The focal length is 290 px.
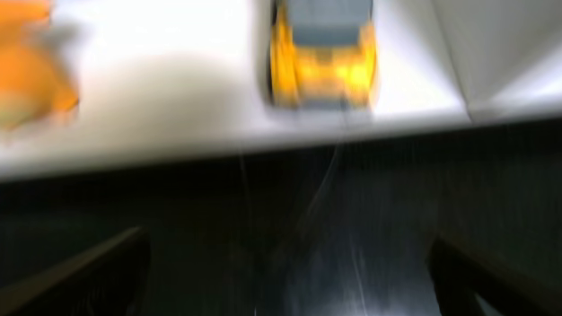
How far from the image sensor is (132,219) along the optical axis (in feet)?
0.620

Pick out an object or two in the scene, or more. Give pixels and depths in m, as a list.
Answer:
- orange duck (29, 78): 0.161 m

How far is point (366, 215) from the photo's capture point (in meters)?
0.185

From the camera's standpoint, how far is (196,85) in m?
0.198

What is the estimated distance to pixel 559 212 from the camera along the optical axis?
181mm

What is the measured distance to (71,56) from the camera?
20.9 centimetres

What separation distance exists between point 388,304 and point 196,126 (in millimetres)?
163

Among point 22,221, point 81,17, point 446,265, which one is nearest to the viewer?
point 446,265

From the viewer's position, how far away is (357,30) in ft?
0.475

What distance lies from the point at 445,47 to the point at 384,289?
16.6cm

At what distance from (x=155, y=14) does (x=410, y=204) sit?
0.744 feet

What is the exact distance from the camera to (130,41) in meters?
0.211

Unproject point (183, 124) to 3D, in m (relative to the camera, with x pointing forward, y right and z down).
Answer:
(0.191, -0.064, -0.022)

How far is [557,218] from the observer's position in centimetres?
18.0

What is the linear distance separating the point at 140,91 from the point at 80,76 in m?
0.048

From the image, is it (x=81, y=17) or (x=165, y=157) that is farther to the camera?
(x=81, y=17)

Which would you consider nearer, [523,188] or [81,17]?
[523,188]

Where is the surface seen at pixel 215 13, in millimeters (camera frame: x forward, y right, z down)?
(216, -49, -109)
